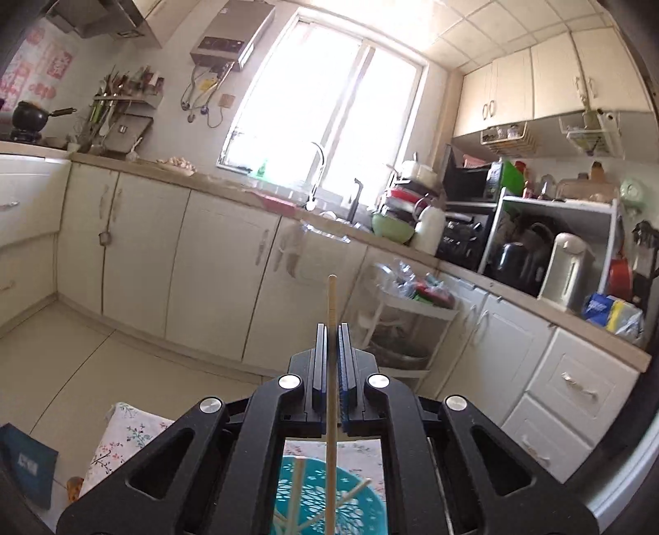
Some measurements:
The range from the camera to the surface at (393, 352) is eight hundred sixty-five millimetres.
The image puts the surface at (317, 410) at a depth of seventy-one millimetres.
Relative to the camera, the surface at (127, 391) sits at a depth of six hundred thirty millimetres.
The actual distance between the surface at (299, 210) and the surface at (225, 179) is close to six hundred seventy-four millimetres.
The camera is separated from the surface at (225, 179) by one thousand three hundred one millimetres.
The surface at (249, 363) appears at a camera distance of one thousand thirty-eight millimetres.
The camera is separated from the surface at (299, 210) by nine hundred twenty-four millimetres.
